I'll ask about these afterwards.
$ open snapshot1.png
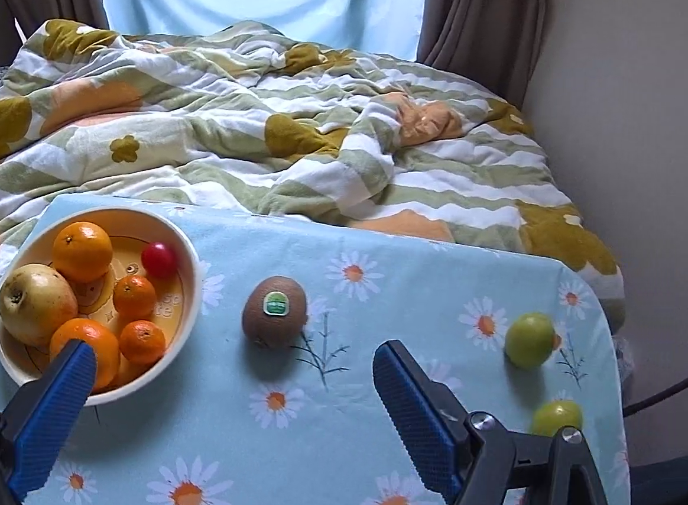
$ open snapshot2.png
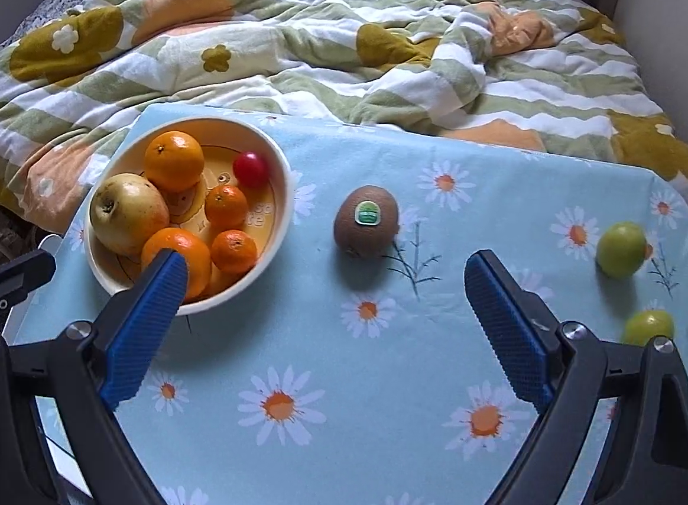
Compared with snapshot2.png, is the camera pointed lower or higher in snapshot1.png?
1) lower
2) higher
2
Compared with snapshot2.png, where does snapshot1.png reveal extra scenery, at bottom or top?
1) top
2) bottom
1
